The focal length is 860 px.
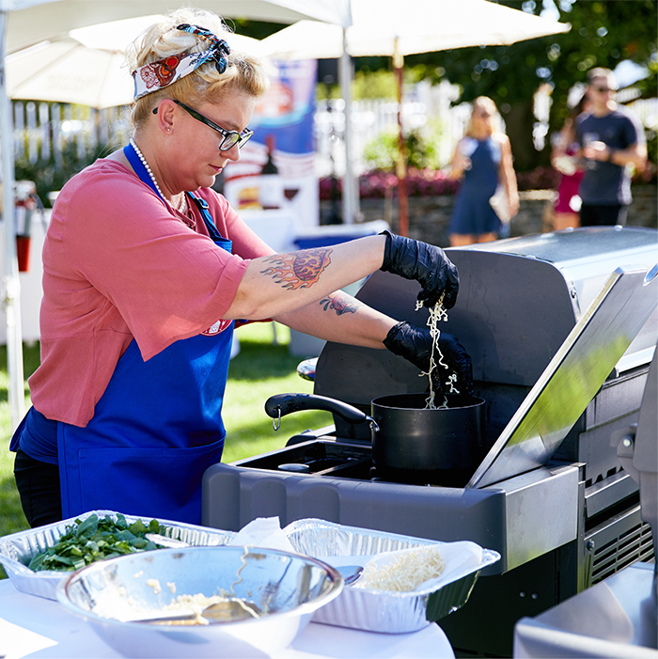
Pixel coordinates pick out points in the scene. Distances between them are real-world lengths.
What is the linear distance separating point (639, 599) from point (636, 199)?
12.3 meters

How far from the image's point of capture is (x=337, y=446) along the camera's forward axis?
1811mm

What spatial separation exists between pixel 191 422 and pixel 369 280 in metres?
0.52

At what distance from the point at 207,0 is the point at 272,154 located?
122 inches

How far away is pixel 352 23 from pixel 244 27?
10019 mm

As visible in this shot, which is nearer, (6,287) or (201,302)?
(201,302)

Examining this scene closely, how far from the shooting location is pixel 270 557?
3.56 ft

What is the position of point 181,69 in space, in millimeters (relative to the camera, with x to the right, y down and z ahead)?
(-274, -486, 1608)

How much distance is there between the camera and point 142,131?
1733 millimetres

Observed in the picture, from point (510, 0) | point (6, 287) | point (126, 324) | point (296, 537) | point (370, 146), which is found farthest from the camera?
point (370, 146)

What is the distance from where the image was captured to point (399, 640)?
106 centimetres

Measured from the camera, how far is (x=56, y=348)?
1652mm

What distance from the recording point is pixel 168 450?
1.69m

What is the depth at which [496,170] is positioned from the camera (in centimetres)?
791

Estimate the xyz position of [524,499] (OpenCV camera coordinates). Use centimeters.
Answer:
(31, 27, 138)

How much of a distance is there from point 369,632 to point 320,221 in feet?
37.9

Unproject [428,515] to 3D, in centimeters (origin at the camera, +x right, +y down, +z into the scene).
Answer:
(16, 29, 135)

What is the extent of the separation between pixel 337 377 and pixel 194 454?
15.4 inches

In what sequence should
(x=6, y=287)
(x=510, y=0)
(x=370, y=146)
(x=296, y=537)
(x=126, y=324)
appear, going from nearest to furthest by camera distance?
(x=296, y=537) < (x=126, y=324) < (x=6, y=287) < (x=510, y=0) < (x=370, y=146)

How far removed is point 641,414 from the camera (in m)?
1.13

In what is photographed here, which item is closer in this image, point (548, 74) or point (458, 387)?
point (458, 387)

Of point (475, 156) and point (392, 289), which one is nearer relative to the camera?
point (392, 289)

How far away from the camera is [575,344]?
1.36 meters
